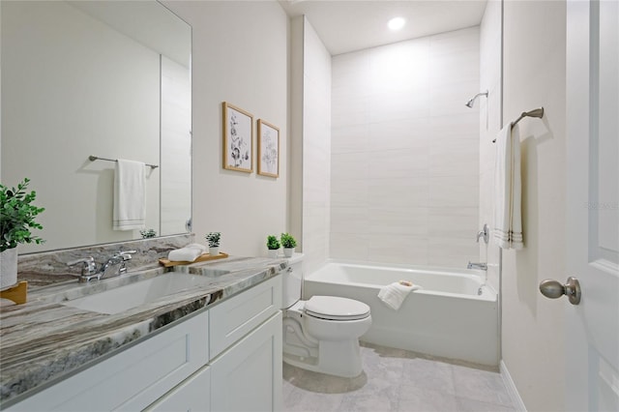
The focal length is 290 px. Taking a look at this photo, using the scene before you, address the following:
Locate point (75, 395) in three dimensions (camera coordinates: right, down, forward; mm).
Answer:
(-424, 343, 526)

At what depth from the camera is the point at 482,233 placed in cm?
241

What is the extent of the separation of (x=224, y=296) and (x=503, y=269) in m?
1.93

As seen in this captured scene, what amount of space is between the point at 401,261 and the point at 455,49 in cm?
218

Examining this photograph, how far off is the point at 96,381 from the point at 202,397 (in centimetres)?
37

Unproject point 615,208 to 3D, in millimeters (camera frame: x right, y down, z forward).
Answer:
(540, 4, 512)

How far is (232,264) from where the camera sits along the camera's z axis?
128cm

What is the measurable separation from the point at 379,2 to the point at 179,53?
1.85 meters

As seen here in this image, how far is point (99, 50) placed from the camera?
1100mm

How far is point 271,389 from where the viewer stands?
125 cm

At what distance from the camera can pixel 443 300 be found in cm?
220

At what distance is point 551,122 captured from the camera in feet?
3.98

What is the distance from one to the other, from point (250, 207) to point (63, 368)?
5.22 feet

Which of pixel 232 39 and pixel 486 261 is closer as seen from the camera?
pixel 232 39

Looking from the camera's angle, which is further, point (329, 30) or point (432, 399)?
point (329, 30)

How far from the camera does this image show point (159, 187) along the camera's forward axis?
136cm

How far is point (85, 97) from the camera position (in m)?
1.05

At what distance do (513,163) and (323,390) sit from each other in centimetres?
172

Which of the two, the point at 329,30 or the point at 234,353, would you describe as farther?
the point at 329,30

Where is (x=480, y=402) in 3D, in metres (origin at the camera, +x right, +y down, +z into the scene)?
(0.99, 1.15, 1.69)

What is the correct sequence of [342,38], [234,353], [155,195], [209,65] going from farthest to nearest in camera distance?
[342,38] > [209,65] > [155,195] > [234,353]

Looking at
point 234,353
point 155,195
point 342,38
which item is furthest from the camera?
point 342,38

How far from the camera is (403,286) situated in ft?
7.70
